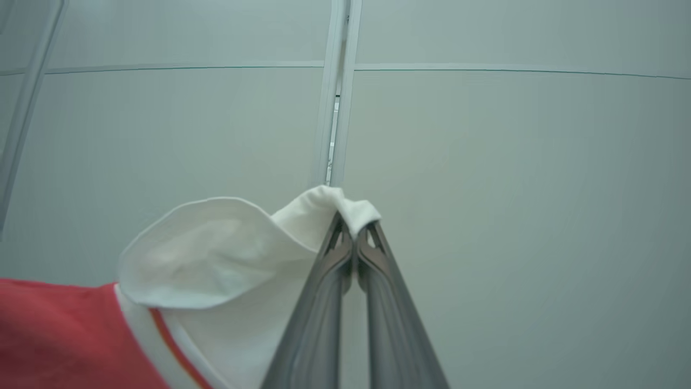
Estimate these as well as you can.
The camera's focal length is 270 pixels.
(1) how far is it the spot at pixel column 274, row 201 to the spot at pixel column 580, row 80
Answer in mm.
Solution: Estimated: 745 millimeters.
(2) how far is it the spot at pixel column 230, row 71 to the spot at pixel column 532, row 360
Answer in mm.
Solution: Estimated: 957 millimeters.
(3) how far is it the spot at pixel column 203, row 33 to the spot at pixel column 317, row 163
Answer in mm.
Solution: Estimated: 514 millimeters.
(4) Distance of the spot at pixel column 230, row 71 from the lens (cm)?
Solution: Somewhere near 70.0 centimeters.
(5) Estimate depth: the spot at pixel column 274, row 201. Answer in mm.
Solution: 629 millimeters from the camera.
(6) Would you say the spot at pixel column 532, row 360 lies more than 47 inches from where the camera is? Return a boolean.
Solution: False
